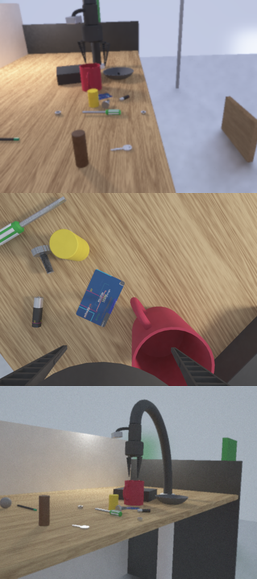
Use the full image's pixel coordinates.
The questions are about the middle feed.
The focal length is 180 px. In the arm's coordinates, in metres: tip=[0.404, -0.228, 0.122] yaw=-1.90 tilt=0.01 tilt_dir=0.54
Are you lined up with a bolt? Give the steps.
Bolt: pixel (43, 255)
Going straight down, the gripper lands at: (124, 315)
Offset right in the picture ≈ -0.126 m
Offset up in the picture ≈ 0.096 m
Picture right, in the arm's axes = (cos(yaw), sin(yaw)) = (cos(-1.90), sin(-1.90)) = (-0.323, -0.946)
Picture up, in the arm's axes = (-sin(yaw), cos(yaw)) = (0.946, -0.323)
Move = offset right · picture right + offset up · picture up = -0.126 · (-0.323, -0.946) + 0.096 · (0.946, -0.323) = (0.132, 0.088) m
New position = tip + move = (0.404, -0.228) + (0.132, 0.088) = (0.536, -0.140) m
Distance to move = √(0.132² + 0.088²) = 0.159 m
Lined up (within 0.02 m)? 0.159 ≥ 0.02, so no
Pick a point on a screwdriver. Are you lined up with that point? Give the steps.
Screwdriver: pixel (19, 226)
Going straight down, the gripper lands at: (124, 315)
Offset right in the picture ≈ -0.164 m
Offset up in the picture ≈ 0.140 m
Picture right, in the arm's axes = (cos(yaw), sin(yaw)) = (cos(-1.90), sin(-1.90)) = (-0.323, -0.946)
Picture up, in the arm's axes = (-sin(yaw), cos(yaw)) = (0.946, -0.323)
Move = offset right · picture right + offset up · picture up = -0.164 · (-0.323, -0.946) + 0.140 · (0.946, -0.323) = (0.185, 0.110) m
New position = tip + move = (0.404, -0.228) + (0.185, 0.110) = (0.589, -0.118) m
Distance to move = √(0.185² + 0.110²) = 0.215 m
Lined up (within 0.02 m)? 0.215 ≥ 0.02, so no
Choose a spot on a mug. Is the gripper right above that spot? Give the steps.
Mug: pixel (161, 342)
Going straight down, the gripper lands at: (124, 315)
Offset right in the picture ≈ 0.065 m
Offset up in the picture ≈ -0.044 m
Picture right, in the arm's axes = (cos(yaw), sin(yaw)) = (cos(-1.90), sin(-1.90)) = (-0.323, -0.946)
Picture up, in the arm's axes = (-sin(yaw), cos(yaw)) = (0.946, -0.323)
Move = offset right · picture right + offset up · picture up = 0.065 · (-0.323, -0.946) + (-0.044) · (0.946, -0.323) = (-0.063, -0.047) m
New position = tip + move = (0.404, -0.228) + (-0.063, -0.047) = (0.341, -0.275) m
Distance to move = √((-0.063)² + (-0.047)²) = 0.079 m
Lined up (within 0.02 m)? 0.079 ≥ 0.02, so no
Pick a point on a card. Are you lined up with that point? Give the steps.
Card: pixel (100, 298)
Going straight down, the gripper lands at: (124, 315)
Offset right in the picture ≈ -0.040 m
Offset up in the picture ≈ 0.028 m
Picture right, in the arm's axes = (cos(yaw), sin(yaw)) = (cos(-1.90), sin(-1.90)) = (-0.323, -0.946)
Picture up, in the arm's axes = (-sin(yaw), cos(yaw)) = (0.946, -0.323)
Move = offset right · picture right + offset up · picture up = -0.040 · (-0.323, -0.946) + 0.028 · (0.946, -0.323) = (0.039, 0.029) m
New position = tip + move = (0.404, -0.228) + (0.039, 0.029) = (0.443, -0.199) m
Distance to move = √(0.039² + 0.029²) = 0.049 m
Lined up (within 0.02 m)? 0.049 ≥ 0.02, so no
